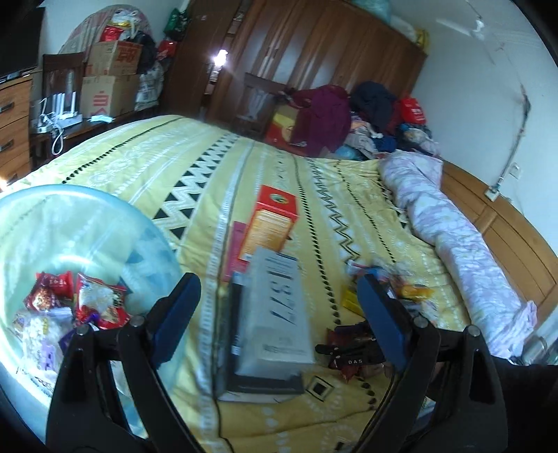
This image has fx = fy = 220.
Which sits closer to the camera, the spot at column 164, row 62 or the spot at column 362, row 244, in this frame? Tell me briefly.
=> The spot at column 362, row 244, I think.
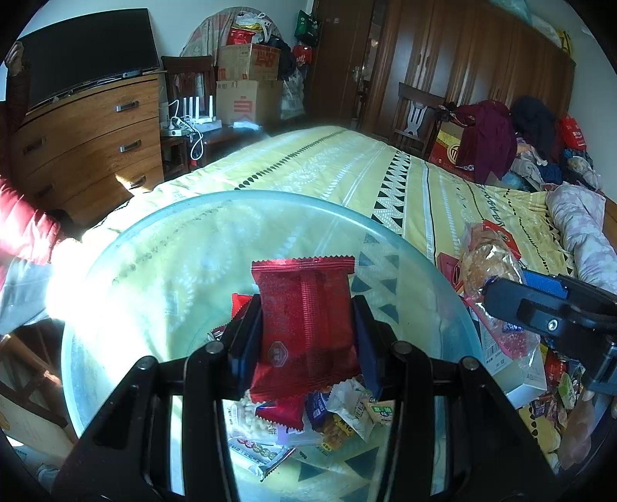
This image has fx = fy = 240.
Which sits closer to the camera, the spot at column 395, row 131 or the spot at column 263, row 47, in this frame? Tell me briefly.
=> The spot at column 263, row 47, I think.
